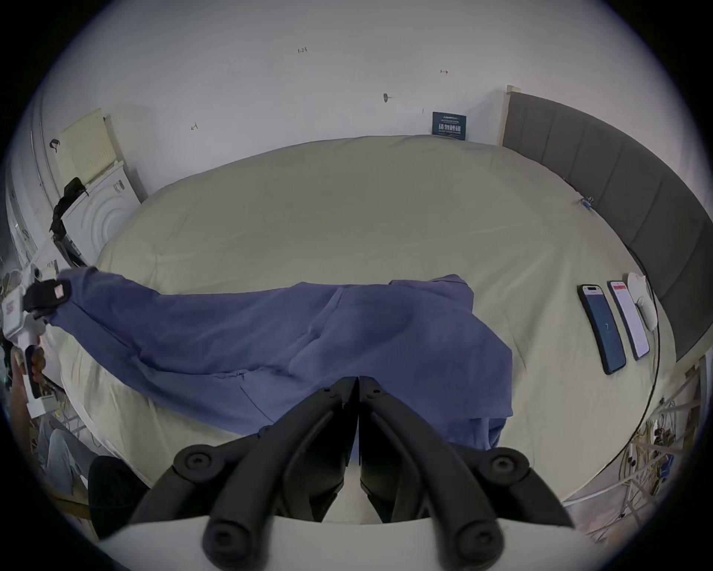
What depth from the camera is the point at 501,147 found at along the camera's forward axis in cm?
63.9

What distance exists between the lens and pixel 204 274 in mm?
284

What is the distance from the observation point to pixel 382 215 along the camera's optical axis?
0.34 metres

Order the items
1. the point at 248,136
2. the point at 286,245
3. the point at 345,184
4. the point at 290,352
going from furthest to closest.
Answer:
1. the point at 248,136
2. the point at 345,184
3. the point at 286,245
4. the point at 290,352

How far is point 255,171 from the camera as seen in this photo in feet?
1.97

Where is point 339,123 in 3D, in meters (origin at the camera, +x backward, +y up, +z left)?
(-0.783, 0.743, 0.079)

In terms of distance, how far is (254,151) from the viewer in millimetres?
840

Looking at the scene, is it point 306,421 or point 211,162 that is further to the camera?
point 211,162

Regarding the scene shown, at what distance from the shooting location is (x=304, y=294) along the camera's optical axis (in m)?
0.23

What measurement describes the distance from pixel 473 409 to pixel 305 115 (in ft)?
3.65

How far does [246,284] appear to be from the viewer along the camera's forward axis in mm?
263

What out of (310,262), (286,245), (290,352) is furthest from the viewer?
(286,245)

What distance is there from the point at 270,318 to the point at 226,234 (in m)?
0.25

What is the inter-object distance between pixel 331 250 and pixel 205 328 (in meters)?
0.20

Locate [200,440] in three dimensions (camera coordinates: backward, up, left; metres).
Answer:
(-0.139, -0.161, 0.163)

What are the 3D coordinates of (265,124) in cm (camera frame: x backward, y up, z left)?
(-74.8, 76.5, 43.1)

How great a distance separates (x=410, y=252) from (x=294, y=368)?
0.663 feet

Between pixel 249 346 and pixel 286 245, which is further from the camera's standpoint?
pixel 286 245

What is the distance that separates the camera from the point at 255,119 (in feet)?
2.37

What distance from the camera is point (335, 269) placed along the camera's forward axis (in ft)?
0.88

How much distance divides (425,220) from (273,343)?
0.28m

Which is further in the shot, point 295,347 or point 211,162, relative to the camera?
point 211,162

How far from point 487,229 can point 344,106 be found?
867mm
